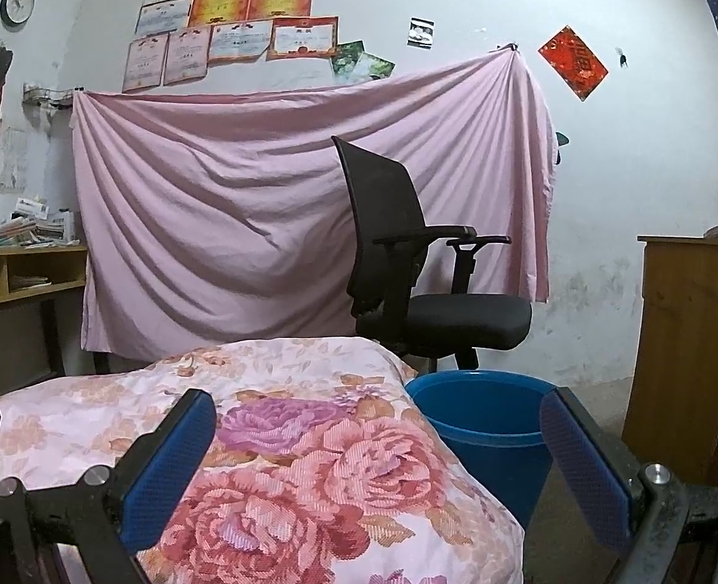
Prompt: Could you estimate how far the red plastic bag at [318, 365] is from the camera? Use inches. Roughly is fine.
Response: I can't answer that: there isn't a red plastic bag in the photo.

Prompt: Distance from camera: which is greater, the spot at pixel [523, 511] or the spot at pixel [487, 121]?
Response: From the camera's viewpoint, the farther of the spot at pixel [523, 511] and the spot at pixel [487, 121] is the spot at pixel [487, 121].

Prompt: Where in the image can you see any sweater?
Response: I can't spot any sweater.

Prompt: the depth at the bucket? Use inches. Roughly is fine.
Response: The bucket lies at roughly 25 in from the camera.

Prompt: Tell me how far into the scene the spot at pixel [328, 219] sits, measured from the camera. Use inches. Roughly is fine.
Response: In this image, the depth of the spot at pixel [328, 219] is roughly 52 in.

